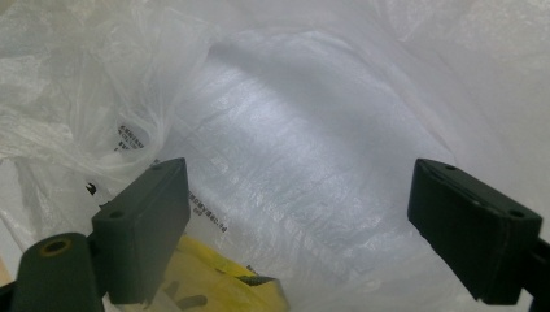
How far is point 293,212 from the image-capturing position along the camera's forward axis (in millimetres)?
174

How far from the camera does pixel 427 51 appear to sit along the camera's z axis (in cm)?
21.6

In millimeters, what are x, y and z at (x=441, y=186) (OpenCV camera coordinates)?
(50, 9, 83)

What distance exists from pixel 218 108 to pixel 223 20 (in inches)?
3.54

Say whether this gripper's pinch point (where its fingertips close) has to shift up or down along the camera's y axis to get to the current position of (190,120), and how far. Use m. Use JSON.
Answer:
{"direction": "up", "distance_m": 0.035}

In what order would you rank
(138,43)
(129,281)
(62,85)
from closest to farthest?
(129,281) → (62,85) → (138,43)

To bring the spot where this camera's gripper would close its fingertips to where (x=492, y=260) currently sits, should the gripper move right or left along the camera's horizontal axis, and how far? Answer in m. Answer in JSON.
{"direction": "right", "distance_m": 0.043}

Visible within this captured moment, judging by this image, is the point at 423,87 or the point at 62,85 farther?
the point at 423,87

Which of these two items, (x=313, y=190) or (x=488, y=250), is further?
(x=313, y=190)

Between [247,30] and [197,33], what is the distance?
0.133 feet

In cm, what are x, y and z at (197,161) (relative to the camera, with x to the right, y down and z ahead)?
(-5.2, 0.3, 19.1)

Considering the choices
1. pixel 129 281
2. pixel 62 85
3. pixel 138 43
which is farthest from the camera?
pixel 138 43

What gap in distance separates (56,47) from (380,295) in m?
0.234

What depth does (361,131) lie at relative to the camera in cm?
19.3

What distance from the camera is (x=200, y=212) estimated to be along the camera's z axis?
17.8 centimetres

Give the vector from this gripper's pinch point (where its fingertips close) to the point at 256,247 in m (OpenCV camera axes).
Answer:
(-0.019, 0.046, 0.054)

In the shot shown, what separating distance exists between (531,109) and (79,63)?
0.299 meters

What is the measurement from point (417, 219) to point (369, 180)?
83 mm

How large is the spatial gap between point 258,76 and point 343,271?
14.8cm

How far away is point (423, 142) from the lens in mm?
187

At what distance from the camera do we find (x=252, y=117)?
202 millimetres

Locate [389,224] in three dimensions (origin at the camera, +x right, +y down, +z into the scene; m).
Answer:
(0.069, 0.040, 0.168)

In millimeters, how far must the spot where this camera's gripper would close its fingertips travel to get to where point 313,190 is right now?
69

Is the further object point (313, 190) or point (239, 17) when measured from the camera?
point (239, 17)

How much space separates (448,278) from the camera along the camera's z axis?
0.155 m

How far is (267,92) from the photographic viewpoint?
21.0 cm

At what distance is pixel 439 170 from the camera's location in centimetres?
8.8
